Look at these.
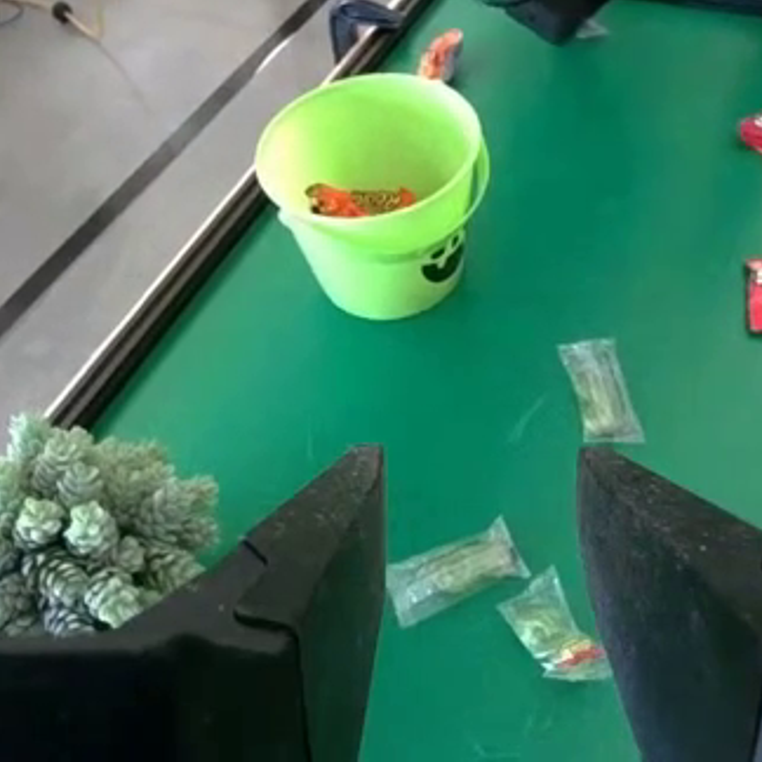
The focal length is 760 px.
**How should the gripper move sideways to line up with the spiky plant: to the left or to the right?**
Left

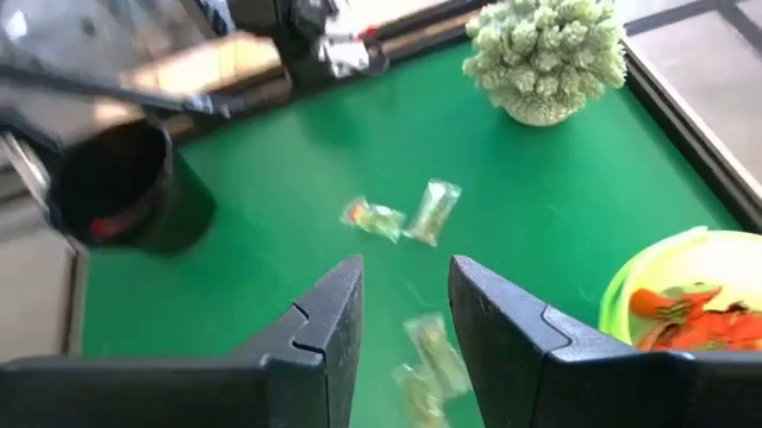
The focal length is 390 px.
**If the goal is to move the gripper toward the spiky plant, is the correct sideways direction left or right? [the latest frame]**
Right

